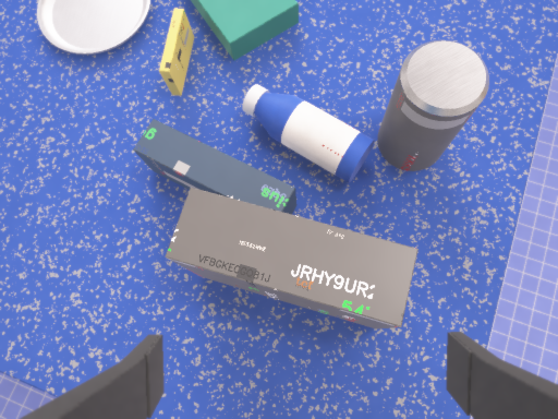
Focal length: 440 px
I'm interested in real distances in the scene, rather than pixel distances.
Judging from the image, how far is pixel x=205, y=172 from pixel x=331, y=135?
~0.120 m
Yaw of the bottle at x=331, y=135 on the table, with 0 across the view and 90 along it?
~34°
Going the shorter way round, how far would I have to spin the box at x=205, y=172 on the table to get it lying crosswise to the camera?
~28°
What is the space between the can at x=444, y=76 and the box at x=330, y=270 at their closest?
~0.100 m
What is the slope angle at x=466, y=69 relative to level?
~0°
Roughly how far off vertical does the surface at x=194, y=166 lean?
~90°
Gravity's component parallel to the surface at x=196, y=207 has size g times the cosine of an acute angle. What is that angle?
~90°
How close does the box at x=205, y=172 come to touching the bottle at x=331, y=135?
~0.041 m
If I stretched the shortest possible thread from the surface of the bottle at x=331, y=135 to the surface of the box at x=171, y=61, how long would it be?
~0.077 m
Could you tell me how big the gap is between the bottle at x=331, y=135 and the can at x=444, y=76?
~0.008 m
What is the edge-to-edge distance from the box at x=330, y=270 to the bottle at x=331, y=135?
~0.068 m
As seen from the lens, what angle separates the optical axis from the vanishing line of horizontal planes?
~74°
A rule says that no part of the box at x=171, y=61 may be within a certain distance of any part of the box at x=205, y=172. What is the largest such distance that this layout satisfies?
~0.056 m
